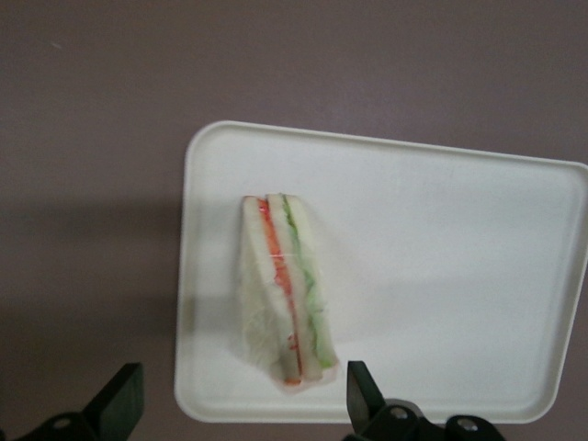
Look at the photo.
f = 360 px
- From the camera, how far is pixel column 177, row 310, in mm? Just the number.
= 310
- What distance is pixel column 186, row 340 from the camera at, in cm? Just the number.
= 31.1
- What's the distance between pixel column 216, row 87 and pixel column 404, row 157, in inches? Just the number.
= 6.7
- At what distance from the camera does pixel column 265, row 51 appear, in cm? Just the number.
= 28.6
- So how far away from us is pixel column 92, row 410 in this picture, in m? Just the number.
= 0.108
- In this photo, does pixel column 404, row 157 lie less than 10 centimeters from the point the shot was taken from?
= nope
